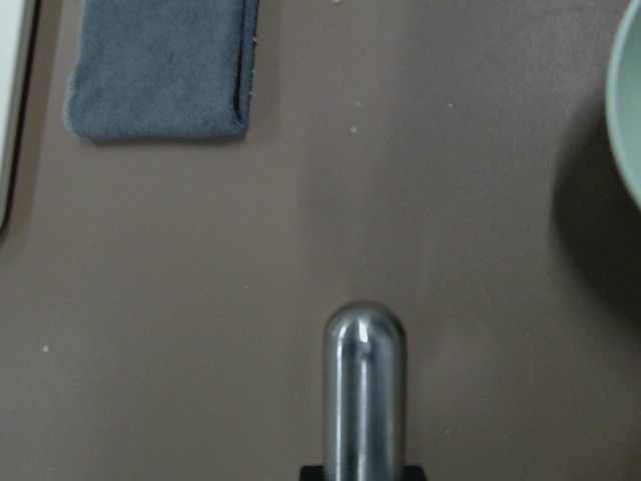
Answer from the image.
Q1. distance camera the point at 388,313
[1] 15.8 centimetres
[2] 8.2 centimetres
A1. 1

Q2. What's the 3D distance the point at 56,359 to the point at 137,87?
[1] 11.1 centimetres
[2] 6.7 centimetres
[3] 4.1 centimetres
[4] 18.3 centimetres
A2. 4

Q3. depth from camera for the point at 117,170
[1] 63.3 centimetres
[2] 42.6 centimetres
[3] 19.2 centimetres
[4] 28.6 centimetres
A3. 4

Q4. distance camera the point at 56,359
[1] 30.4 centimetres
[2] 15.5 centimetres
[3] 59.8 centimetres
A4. 1

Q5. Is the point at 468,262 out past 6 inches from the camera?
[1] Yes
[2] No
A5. 1

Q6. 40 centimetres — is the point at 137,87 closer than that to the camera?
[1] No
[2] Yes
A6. 2

